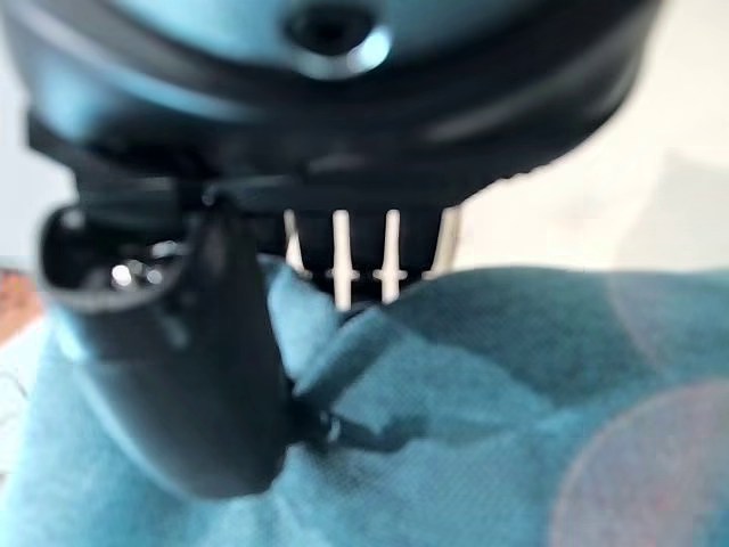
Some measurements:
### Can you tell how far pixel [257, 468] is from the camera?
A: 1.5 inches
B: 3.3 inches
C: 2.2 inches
B

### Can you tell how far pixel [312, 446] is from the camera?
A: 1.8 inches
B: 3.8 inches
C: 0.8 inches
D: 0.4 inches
B

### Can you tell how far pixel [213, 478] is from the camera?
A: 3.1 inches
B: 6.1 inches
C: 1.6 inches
A

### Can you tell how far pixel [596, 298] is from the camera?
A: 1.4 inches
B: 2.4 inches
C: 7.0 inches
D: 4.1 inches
D

